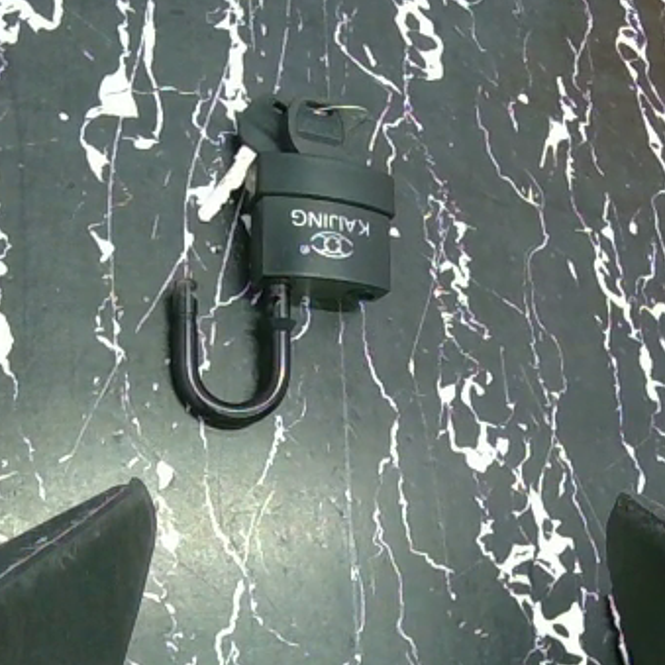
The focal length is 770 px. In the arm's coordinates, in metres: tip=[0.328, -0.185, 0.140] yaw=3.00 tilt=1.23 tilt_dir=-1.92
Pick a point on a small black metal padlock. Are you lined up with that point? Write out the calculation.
Small black metal padlock: pixel (322, 208)
Where the gripper would land if it went straight down: (187, 569)
Gap right in the picture ≈ 0.031 m
Gap up in the picture ≈ 0.130 m
Picture right, in the arm's axes = (cos(yaw), sin(yaw)) = (cos(3.00), sin(3.00)) = (-0.990, 0.141)
Picture up, in the arm's axes = (-sin(yaw), cos(yaw)) = (-0.141, -0.990)
Move = gap right × picture right + gap up × picture up = 0.031 × (-0.990, 0.141) + 0.130 × (-0.141, -0.990) = (-0.049, -0.124) m
Target = tip + move = (0.328, -0.185) + (-0.049, -0.124) = (0.279, -0.309) m
Distance to move = √((-0.049)² + (-0.124)²) = 0.133 m
Lined up (within 0.02 m)? 0.133 ≥ 0.02, so no
